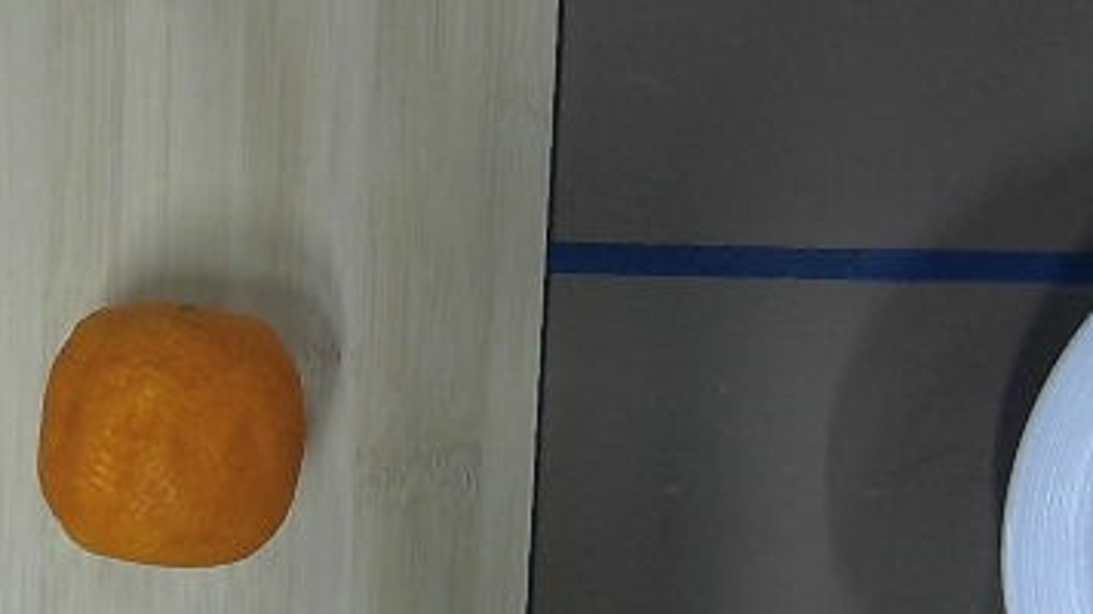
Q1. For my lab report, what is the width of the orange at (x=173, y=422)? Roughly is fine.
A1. 7 cm or so.

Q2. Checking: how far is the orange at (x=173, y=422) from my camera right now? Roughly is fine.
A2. About 37 cm from the camera.

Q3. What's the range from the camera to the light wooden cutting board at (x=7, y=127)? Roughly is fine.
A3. About 43 cm from the camera.

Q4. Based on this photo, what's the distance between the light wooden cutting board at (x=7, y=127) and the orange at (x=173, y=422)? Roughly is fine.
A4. Estimated: 12 cm.

